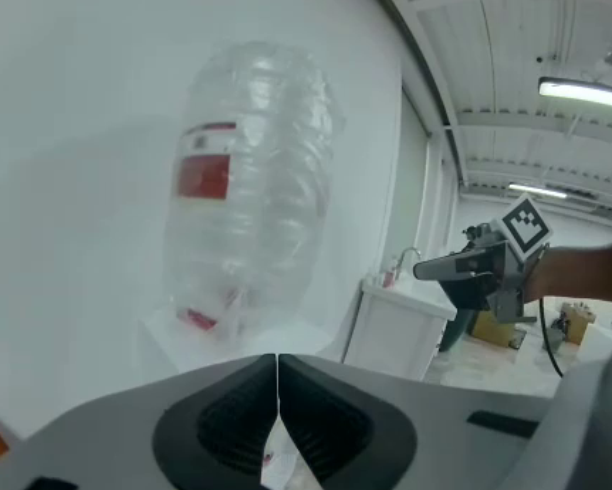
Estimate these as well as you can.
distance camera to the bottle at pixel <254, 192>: 24.6 centimetres.
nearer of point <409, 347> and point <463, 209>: Point <409, 347>.
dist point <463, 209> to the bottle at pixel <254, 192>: 481.3 centimetres.
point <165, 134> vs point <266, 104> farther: Point <165, 134>.
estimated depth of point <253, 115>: 23.7 centimetres.
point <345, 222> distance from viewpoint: 95.4 centimetres.
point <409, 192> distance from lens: 194.0 centimetres.
